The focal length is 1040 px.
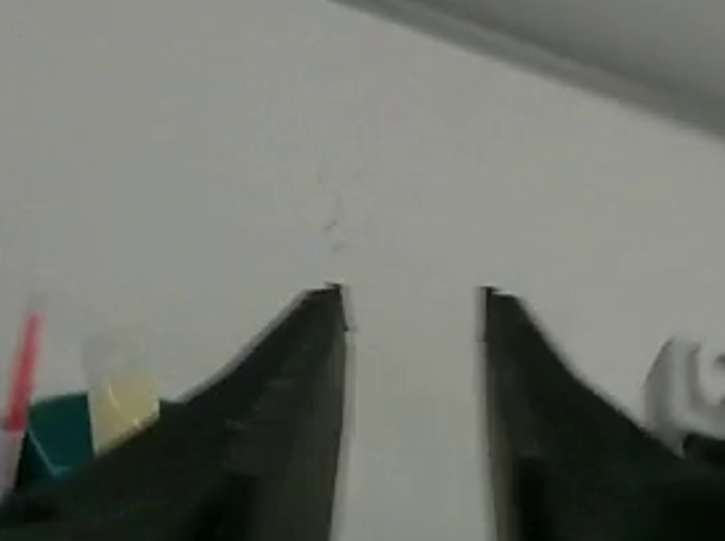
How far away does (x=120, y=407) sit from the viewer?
376 mm

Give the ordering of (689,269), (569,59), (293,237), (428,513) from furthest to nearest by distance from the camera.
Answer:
(569,59) → (689,269) → (293,237) → (428,513)

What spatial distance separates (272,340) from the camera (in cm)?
12.5

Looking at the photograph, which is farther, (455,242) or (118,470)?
(455,242)

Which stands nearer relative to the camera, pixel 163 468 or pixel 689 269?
pixel 163 468

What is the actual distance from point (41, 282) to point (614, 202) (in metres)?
0.407

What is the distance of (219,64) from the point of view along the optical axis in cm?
69.8

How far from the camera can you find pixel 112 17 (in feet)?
2.263

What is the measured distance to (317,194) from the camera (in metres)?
0.663

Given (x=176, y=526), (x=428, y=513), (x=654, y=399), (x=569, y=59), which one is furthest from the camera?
(x=569, y=59)

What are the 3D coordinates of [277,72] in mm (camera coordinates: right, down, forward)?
(-58, -136, 715)

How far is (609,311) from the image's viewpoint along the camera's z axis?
2.271 feet

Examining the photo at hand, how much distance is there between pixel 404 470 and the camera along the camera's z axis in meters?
0.573

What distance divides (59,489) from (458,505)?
0.506 metres

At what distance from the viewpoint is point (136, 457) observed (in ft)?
0.298

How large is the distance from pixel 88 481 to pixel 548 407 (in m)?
0.041

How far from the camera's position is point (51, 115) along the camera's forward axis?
2.060 feet

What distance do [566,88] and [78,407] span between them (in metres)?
0.509

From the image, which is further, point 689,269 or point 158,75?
point 689,269

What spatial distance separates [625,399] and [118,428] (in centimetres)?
37.4

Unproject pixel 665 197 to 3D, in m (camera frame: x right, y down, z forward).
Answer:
(0.233, -0.056, 0.781)

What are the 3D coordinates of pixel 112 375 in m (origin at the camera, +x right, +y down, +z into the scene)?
(-0.086, 0.036, 0.376)

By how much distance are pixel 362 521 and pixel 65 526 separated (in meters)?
0.490
